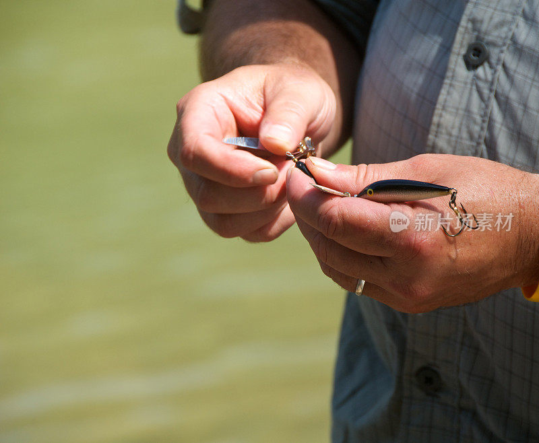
I'm trying to figure out if the surface at (x=430, y=380) or the fishing hook @ (x=459, y=215) is closer to the camera. Which? Answer in JSON. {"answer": "fishing hook @ (x=459, y=215)"}
depth of the surface at (x=493, y=317)
[centimetres] Answer in JSON. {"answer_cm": 44.5}
More than 20 cm between the camera and the surface at (x=524, y=207)? Answer in JSON. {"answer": true}
